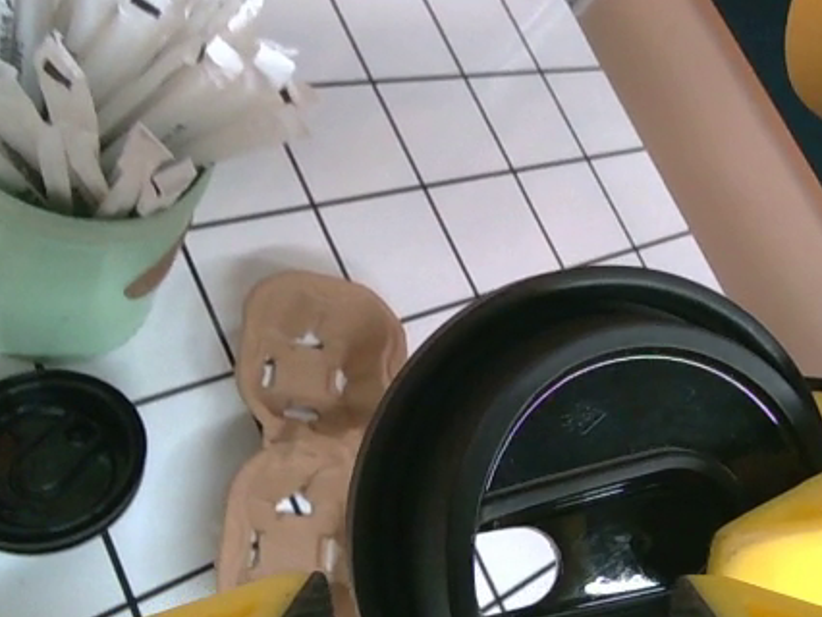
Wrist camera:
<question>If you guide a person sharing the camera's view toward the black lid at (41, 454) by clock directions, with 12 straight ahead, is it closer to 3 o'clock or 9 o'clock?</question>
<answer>9 o'clock.</answer>
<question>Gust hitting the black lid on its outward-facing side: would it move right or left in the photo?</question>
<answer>Right.</answer>
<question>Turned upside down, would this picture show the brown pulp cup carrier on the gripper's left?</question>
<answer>No.</answer>
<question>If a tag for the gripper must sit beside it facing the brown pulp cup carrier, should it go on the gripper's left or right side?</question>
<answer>Left.</answer>
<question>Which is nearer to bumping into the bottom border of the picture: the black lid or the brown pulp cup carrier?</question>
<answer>The black lid.</answer>
